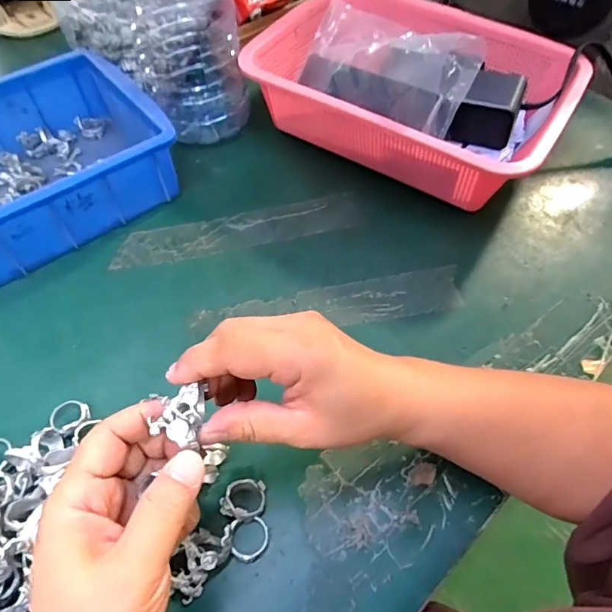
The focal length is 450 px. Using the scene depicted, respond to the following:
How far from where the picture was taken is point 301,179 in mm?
485

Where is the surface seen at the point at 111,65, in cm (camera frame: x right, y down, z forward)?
(-19.2, -23.8, 45.3)

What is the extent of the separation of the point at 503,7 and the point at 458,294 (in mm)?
462

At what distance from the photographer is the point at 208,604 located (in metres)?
0.272

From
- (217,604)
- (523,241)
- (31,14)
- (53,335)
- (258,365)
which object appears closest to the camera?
(258,365)

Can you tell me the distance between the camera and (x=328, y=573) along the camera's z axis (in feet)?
0.900

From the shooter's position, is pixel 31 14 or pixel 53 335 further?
pixel 31 14

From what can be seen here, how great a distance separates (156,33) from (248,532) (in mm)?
487

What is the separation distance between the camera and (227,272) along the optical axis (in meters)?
0.405

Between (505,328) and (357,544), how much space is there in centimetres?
20.7

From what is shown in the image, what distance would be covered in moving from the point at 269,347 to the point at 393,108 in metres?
0.302

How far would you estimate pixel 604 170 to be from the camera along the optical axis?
0.474 m

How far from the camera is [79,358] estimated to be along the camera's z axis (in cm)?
36.1

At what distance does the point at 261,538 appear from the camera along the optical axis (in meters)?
0.280

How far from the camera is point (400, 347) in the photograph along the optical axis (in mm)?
369

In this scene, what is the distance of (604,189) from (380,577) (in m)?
0.429

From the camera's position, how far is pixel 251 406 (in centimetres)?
22.8

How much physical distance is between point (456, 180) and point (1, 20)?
62.5 cm

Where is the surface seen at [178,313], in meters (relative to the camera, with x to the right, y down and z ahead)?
(-0.106, 0.006, 0.375)

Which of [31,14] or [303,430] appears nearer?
[303,430]

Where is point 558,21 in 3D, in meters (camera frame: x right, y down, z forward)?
(0.293, -0.329, 0.522)

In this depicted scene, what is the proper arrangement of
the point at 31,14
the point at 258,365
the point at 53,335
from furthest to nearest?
1. the point at 31,14
2. the point at 53,335
3. the point at 258,365

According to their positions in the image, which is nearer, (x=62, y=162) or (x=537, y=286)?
(x=537, y=286)
